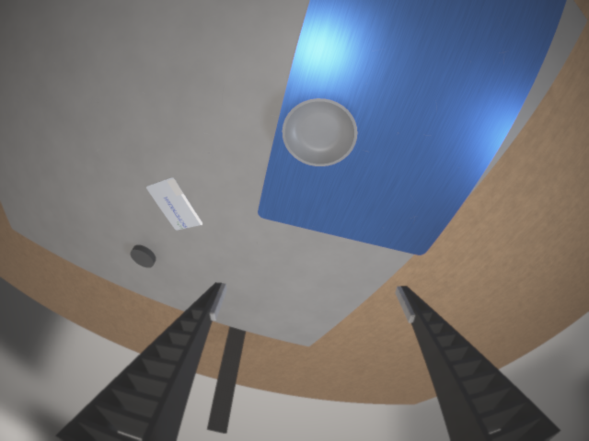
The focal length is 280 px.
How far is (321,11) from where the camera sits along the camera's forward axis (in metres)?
0.20

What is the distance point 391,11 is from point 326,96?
4.30 inches

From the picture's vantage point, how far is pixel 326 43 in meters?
0.22

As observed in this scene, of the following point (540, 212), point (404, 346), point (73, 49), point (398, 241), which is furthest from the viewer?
point (404, 346)

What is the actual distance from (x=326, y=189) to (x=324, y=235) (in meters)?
0.08

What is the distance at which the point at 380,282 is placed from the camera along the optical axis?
44.7cm

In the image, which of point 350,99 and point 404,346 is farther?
point 404,346

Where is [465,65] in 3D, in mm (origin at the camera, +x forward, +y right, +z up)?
(213, 173, 157)

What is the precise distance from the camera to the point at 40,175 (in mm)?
350

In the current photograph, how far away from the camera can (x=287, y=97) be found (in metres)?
0.26

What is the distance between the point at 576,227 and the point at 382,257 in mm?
2090

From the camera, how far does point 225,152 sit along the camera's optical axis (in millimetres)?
310

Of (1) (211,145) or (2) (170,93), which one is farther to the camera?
(1) (211,145)

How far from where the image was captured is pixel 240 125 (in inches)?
11.27

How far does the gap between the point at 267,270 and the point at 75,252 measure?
0.46 meters

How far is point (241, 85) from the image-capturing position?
25.6 cm

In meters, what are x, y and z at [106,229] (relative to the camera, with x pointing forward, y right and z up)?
(0.422, -0.340, -0.016)
